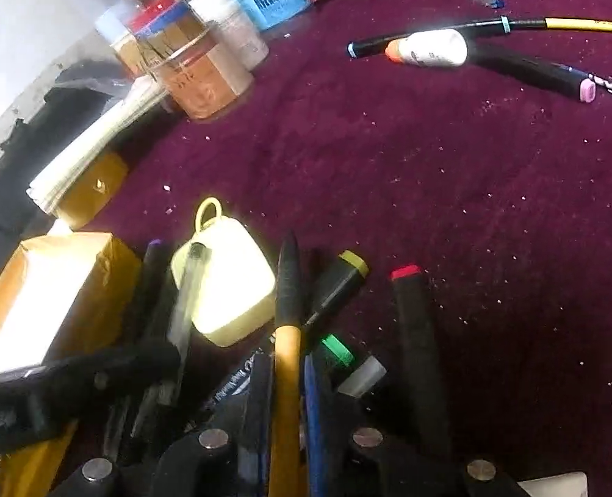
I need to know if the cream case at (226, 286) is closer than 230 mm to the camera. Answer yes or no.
yes

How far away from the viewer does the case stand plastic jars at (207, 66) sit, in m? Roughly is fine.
0.31

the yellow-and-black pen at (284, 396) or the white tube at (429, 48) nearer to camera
yellow-and-black pen

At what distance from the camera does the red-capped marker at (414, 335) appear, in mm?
122

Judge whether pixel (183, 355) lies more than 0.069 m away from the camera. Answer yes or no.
yes

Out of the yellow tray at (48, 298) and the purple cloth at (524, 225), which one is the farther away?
yellow tray

